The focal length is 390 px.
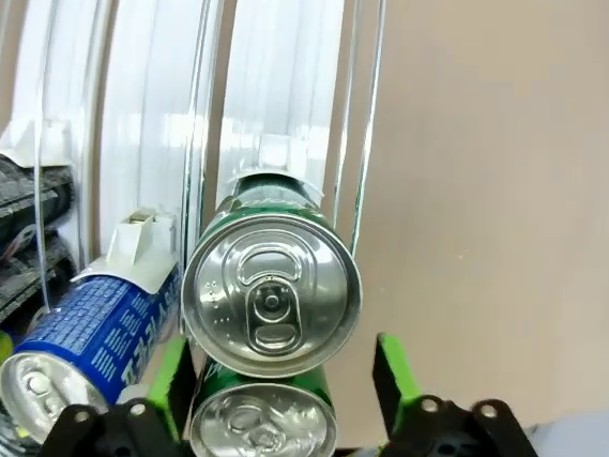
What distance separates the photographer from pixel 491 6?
0.224 m

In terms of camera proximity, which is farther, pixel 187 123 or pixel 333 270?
pixel 187 123

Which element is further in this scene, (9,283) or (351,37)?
(351,37)

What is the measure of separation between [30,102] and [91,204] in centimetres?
8.4

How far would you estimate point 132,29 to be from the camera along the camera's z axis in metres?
0.201

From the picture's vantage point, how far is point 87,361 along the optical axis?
0.378 feet

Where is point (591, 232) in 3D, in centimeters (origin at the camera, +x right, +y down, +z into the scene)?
(25.4, 0.4, 28.0)

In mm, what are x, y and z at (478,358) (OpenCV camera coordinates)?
(148, 109, 295)

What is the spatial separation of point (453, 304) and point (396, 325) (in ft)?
0.154

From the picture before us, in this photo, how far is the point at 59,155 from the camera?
20.3 cm

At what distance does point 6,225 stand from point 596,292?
0.451 m

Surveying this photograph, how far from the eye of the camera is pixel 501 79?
0.238m

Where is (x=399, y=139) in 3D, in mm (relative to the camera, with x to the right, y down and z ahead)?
(62, -57, 242)

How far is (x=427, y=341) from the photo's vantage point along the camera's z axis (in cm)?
28.4

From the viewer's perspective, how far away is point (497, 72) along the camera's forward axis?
237 mm

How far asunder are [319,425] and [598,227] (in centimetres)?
31.1

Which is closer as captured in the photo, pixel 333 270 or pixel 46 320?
pixel 333 270

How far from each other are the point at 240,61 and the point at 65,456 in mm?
212

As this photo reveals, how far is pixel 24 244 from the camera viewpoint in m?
0.166

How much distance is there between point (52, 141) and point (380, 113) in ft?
0.681

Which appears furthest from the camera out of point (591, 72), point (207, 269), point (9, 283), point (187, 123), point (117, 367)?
point (591, 72)

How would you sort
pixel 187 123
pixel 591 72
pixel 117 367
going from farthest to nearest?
pixel 591 72 → pixel 187 123 → pixel 117 367

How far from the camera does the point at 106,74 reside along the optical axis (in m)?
0.207
